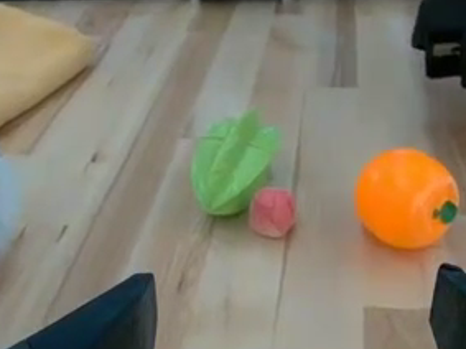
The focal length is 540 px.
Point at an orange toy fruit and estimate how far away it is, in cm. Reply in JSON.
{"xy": [405, 185], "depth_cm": 28.3}
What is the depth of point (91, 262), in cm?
31.8
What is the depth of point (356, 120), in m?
0.416
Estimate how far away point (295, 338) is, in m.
0.269
